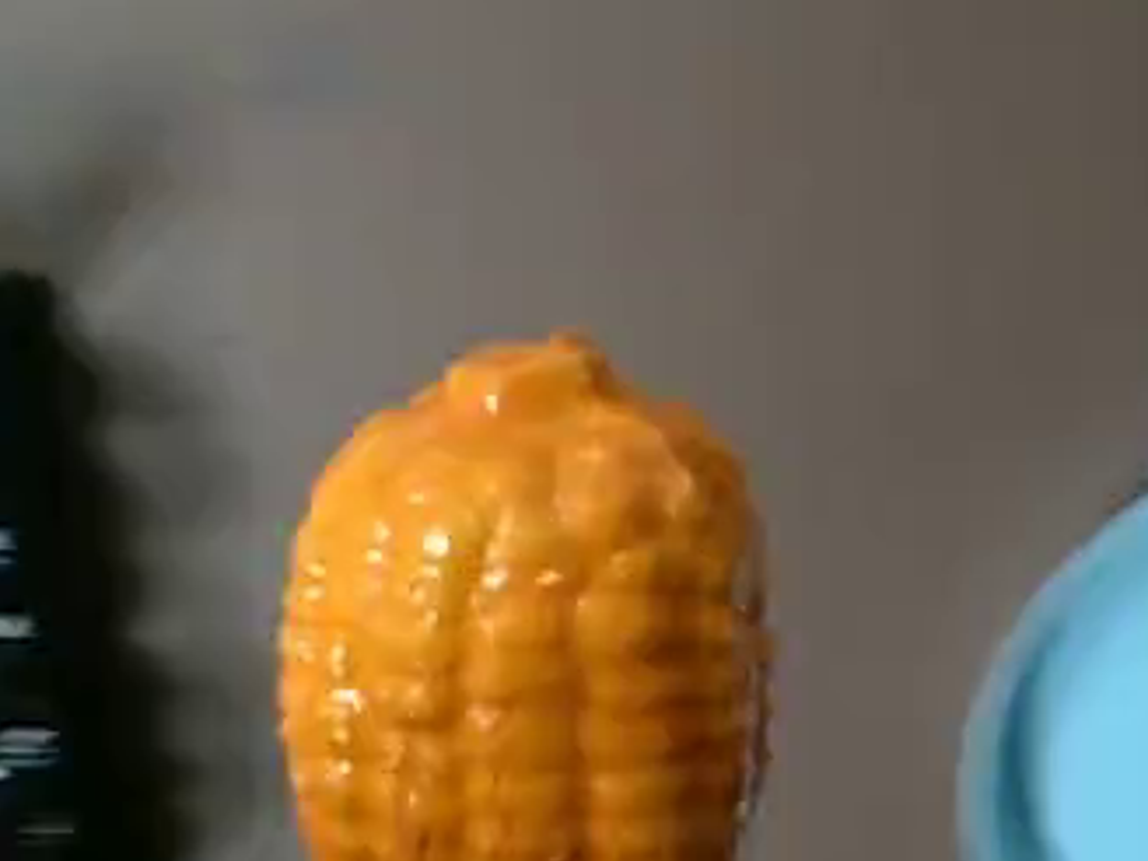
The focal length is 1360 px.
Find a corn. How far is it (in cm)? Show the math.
Pixel: (519, 610)
Edge pixels: (299, 808), (743, 808)
Span in the image = 743 - 299 = 444 px
Actual span ≈ 3.8 cm
Depth = focal length × actual span / span in the image = 1360 × 3.8 / 444 = 11.6 cm
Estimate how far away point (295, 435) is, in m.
0.34
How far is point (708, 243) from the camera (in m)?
0.32
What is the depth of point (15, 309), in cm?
32.8
